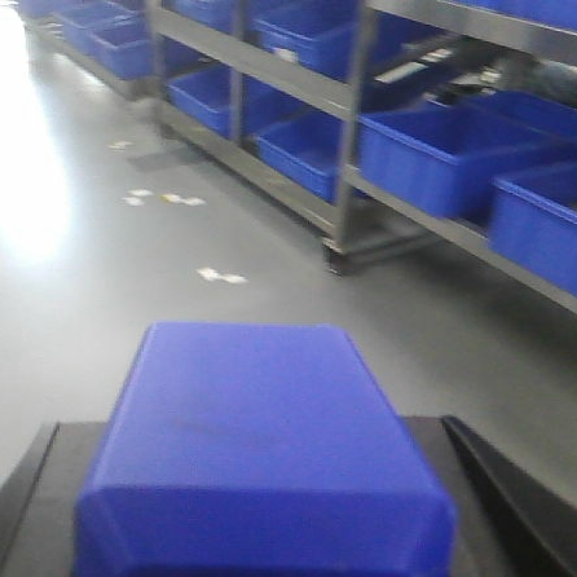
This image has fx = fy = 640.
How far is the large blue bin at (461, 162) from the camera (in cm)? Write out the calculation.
Real span ≈ 49.1 cm
Opposite edges: (360, 162), (550, 162)
Span in pixels = 550 − 360 = 190 px
Distance = focal length × real span ÷ span in pixels = 640 × 49.1 ÷ 190 = 165.4 cm
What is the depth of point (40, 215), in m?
2.318
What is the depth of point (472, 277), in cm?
210.7
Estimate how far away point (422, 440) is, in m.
0.108
